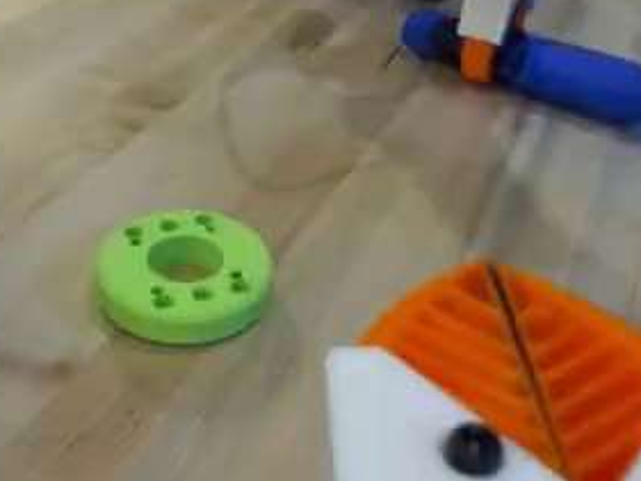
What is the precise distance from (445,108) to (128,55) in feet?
0.803

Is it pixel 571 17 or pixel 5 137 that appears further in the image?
pixel 571 17

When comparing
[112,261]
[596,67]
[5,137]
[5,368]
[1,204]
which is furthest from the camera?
[596,67]

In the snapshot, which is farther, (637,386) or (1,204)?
(1,204)

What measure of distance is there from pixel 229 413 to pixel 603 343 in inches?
9.80

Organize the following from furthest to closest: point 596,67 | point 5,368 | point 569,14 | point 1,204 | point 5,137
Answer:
point 569,14 > point 596,67 > point 5,137 > point 1,204 > point 5,368

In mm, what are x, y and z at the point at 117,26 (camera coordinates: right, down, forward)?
(-166, -175, 675)

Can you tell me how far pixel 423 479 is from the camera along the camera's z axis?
0.107m

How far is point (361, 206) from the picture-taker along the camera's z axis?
506mm

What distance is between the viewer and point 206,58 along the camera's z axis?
64.5 cm

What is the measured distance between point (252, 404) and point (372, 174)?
21.2cm

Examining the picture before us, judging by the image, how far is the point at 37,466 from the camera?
33.2 cm

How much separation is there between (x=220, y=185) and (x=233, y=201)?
0.060 feet

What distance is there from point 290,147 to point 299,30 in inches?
7.49

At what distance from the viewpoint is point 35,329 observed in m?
0.393

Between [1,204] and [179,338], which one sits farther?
[1,204]

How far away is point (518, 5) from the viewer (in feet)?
2.059

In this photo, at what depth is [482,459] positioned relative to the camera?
10.9cm

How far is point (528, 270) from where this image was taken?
1.551ft

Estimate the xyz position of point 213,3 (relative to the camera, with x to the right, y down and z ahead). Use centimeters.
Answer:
(-9.5, -21.0, 73.4)

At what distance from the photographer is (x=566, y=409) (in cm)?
13.0

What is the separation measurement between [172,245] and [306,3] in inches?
15.70

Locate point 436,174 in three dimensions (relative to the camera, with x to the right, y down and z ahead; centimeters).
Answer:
(7.5, -4.3, 54.4)
